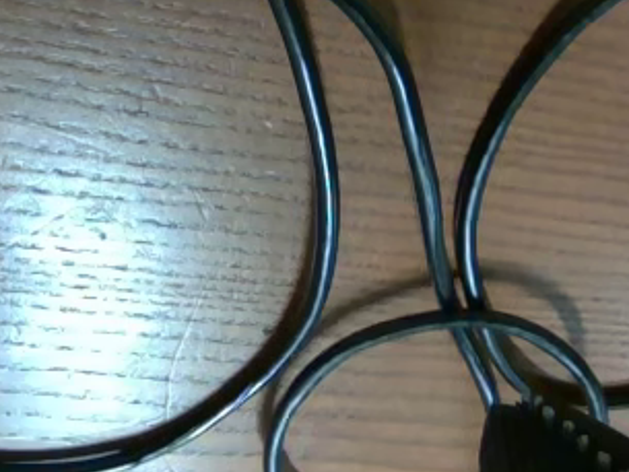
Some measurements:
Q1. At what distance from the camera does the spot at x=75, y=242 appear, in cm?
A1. ~13.1 centimetres

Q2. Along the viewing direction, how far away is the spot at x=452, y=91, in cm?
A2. ~14.1 centimetres

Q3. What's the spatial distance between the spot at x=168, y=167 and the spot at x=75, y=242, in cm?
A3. ~2.5 centimetres

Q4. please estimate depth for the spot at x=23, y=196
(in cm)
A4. ~12.2 centimetres

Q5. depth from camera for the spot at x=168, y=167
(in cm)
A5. ~12.9 centimetres

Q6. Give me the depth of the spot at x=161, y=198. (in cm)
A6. ~13.2 centimetres

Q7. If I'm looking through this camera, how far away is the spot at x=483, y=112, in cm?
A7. ~14.6 centimetres

